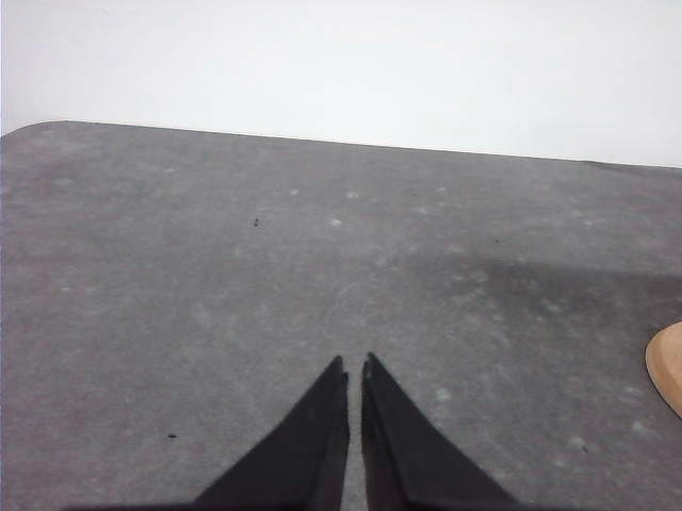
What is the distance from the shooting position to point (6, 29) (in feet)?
2.066

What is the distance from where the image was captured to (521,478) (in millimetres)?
248

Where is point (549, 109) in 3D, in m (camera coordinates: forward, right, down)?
(0.695, 0.278, -0.208)

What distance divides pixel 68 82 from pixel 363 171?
42.5 centimetres

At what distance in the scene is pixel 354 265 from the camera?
1.369ft

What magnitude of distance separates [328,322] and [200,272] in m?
0.117

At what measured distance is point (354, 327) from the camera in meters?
0.343

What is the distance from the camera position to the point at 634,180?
68.6 centimetres

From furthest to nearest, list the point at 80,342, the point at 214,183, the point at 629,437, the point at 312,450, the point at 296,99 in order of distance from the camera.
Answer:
1. the point at 296,99
2. the point at 214,183
3. the point at 80,342
4. the point at 629,437
5. the point at 312,450

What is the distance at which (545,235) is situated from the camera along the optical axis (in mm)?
502

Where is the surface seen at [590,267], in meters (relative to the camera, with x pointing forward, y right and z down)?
(0.451, 0.219, 0.012)

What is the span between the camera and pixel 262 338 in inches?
12.74

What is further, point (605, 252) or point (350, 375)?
point (605, 252)

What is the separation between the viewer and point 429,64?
0.661 meters

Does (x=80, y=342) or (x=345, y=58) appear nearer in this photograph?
(x=80, y=342)

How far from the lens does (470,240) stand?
479 mm

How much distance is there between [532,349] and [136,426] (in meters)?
0.253

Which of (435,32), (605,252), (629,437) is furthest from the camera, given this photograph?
(435,32)

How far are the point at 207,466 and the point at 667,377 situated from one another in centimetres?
28.3

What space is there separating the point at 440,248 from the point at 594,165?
1.349 ft

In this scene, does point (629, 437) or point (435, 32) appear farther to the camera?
point (435, 32)

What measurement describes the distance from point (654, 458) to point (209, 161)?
535 mm

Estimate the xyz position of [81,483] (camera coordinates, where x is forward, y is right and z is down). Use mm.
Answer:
(224, -126, 106)
